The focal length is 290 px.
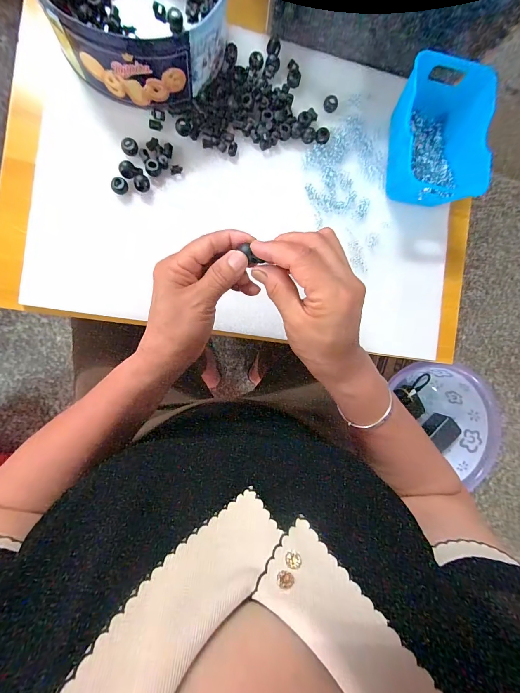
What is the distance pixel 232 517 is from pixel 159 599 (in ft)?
0.191

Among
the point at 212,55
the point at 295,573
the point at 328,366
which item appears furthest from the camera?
the point at 212,55

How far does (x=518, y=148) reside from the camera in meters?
1.032

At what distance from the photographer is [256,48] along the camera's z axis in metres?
0.356

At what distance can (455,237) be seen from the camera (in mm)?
421

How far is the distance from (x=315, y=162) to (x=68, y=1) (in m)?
0.313

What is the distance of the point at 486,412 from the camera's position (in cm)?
65.3

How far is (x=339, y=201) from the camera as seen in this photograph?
0.378 metres

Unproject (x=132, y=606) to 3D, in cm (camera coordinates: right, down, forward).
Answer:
(-6.3, 12.9, 14.6)

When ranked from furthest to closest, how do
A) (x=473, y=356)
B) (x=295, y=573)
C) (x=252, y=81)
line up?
(x=473, y=356) > (x=252, y=81) > (x=295, y=573)

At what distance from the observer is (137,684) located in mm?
122

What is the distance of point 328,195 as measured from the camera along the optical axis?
14.81 inches

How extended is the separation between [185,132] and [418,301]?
357 millimetres

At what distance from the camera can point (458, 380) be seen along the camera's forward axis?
0.686 meters

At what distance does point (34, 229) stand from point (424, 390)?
0.801 metres

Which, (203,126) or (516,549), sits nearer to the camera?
(203,126)

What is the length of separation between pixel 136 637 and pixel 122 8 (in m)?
0.568

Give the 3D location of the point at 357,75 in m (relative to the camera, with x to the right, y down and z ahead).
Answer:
(0.128, -0.358, 0.387)

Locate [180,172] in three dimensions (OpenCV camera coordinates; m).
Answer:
(-0.095, -0.207, 0.349)

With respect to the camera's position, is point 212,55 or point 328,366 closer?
point 328,366

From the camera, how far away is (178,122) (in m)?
0.335

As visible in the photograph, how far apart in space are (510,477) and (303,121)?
4.102ft

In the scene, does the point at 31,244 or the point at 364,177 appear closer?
the point at 31,244
